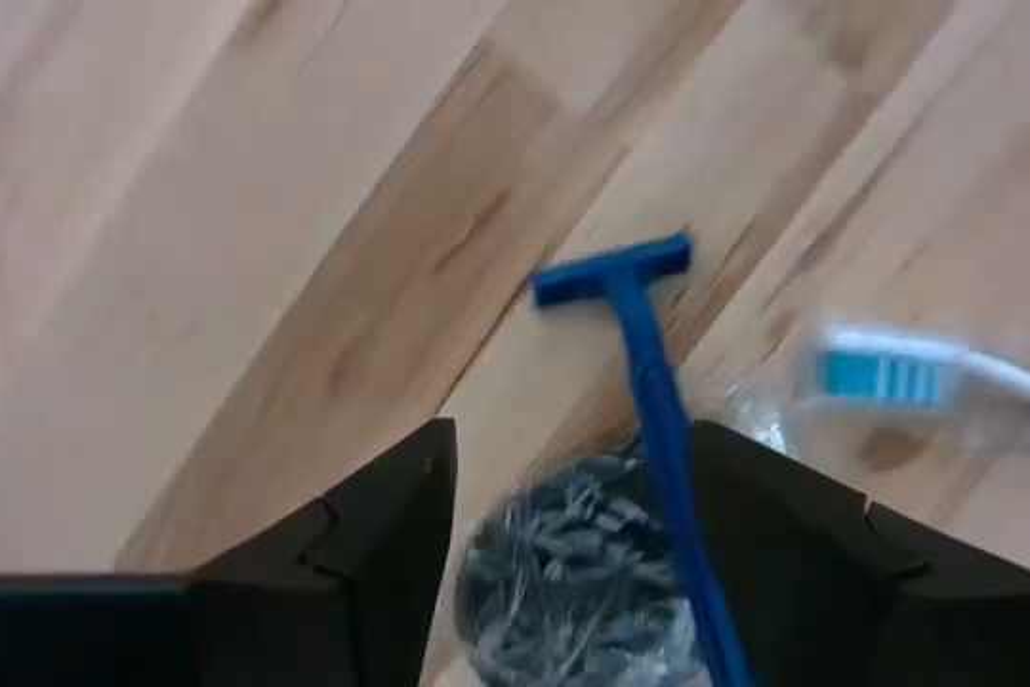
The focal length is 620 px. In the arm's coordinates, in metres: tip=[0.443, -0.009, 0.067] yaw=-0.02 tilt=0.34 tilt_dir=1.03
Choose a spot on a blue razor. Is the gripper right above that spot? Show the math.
Blue razor: at (636, 363)
Spot straight below the gripper: (522, 413)
Error right in the picture ≈ 0.023 m
Error up in the picture ≈ 0.013 m
Picture right, in the arm's axes = (cos(yaw), sin(yaw)) = (cos(-0.02), sin(-0.02)) = (1.000, -0.020)
Picture up, in the arm's axes = (-sin(yaw), cos(yaw)) = (0.020, 1.000)
Move = error right × picture right + error up × picture up = 0.023 × (1.000, -0.020) + 0.013 × (0.020, 1.000) = (0.023, 0.013) m
Target = tip + move = (0.443, -0.009) + (0.023, 0.013) = (0.466, 0.004) m
Distance to move = √(0.023² + 0.013²) = 0.026 m
Lined up (within 0.02 m)? 0.026 ≥ 0.02, so no
